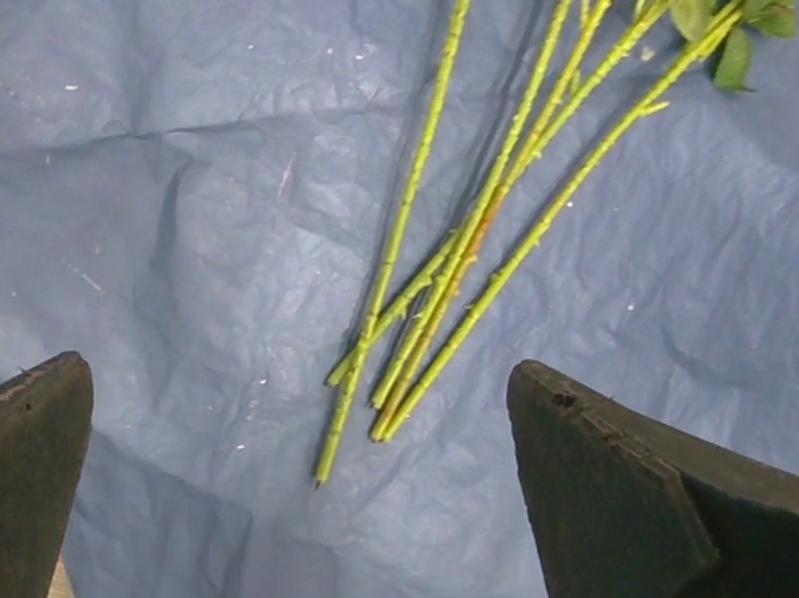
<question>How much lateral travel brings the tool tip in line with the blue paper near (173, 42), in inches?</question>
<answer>Approximately 1.9 in to the left.</answer>
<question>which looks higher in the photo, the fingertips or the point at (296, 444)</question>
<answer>In the photo, the fingertips appear higher than the point at (296, 444).</answer>
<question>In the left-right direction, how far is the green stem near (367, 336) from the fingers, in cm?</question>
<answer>Maybe 2.8 cm to the right.</answer>
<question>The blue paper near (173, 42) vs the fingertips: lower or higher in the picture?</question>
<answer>The blue paper near (173, 42) is higher in the picture.</answer>
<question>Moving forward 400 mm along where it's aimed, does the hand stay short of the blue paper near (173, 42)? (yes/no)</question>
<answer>no</answer>
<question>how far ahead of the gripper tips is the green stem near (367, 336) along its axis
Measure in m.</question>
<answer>0.091 m forward.</answer>
